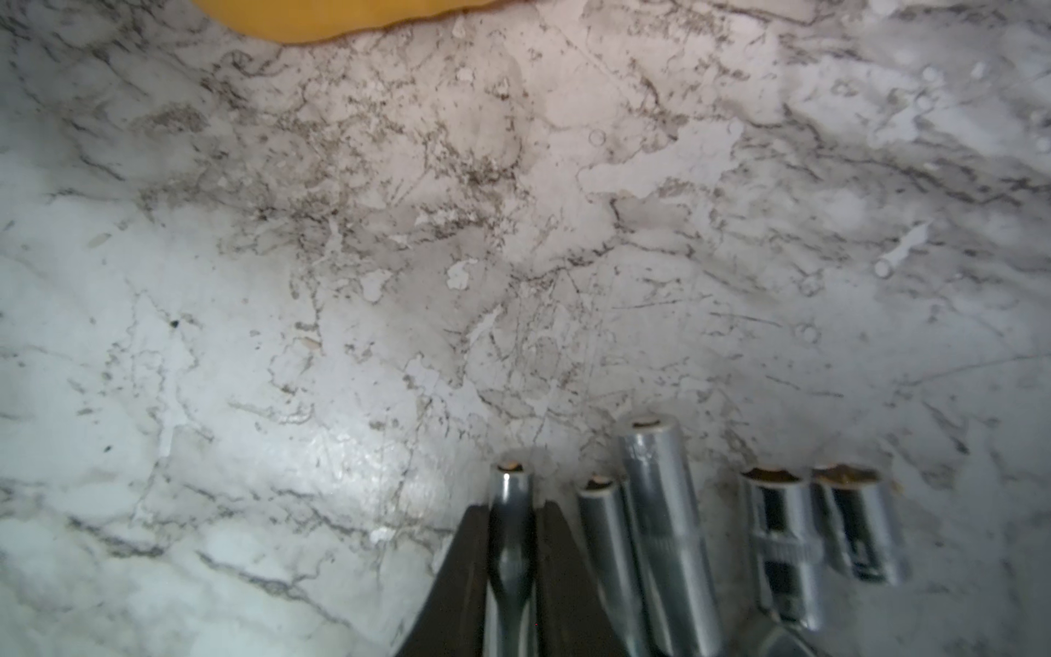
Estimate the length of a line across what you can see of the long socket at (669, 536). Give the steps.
Physical span ≈ 1.5 cm
Edge pixels: (636, 543), (701, 530)
Span in pixels = √((701 - 636)² + (543 - 530)²) = 66 px
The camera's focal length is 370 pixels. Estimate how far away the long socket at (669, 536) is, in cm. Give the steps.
Depth = focal length · physical span / span in pixels = 370 · 1.5 / 66 = 8.4 cm
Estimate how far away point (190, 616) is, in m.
0.102
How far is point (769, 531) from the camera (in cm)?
8.6
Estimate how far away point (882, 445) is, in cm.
9.7
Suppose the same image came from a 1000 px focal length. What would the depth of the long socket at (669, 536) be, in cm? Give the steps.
Depth = focal length · physical span / span in pixels = 1000 · 1.5 / 66 = 22.7 cm
